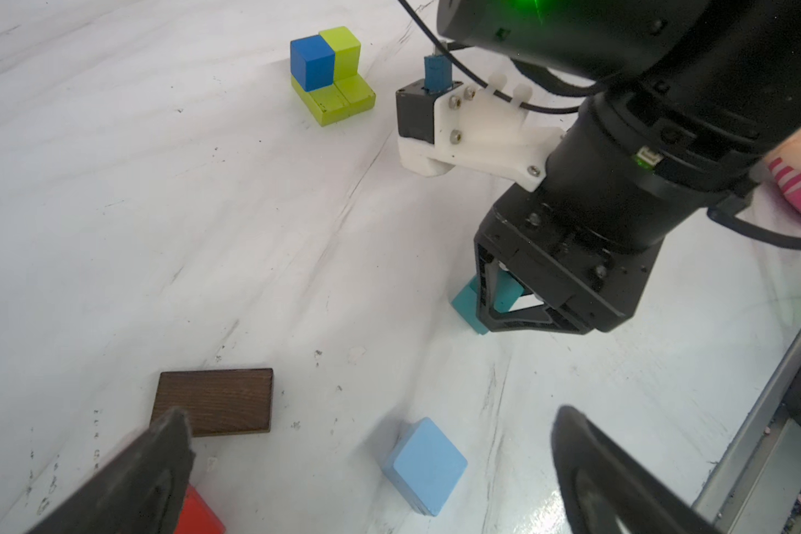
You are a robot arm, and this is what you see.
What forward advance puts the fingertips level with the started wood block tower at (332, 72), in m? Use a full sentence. For the fingertips to be even with the started wood block tower at (332, 72), the arm must advance 0.300 metres.
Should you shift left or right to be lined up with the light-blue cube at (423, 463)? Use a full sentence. To reach the light-blue cube at (423, 463), the hand has to go right.
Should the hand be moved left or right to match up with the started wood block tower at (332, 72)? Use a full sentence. To grasp the started wood block tower at (332, 72), the jaws have to slide left.
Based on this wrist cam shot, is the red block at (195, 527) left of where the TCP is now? Yes
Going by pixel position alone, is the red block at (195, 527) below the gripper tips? Yes.
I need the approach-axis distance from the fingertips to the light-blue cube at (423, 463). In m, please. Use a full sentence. The axial distance from the jaws to the light-blue cube at (423, 463) is 0.054 metres.
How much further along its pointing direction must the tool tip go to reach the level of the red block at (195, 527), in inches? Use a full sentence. Moving straight along its axis, the tool tip reaches the level of the red block at (195, 527) after 1.3 inches.
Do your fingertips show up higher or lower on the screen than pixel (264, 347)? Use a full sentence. The fingertips are lower in the frame.
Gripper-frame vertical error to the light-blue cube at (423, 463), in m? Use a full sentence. The gripper's vertical error to the light-blue cube at (423, 463), expressed in its own frame, is 0.100 metres down.
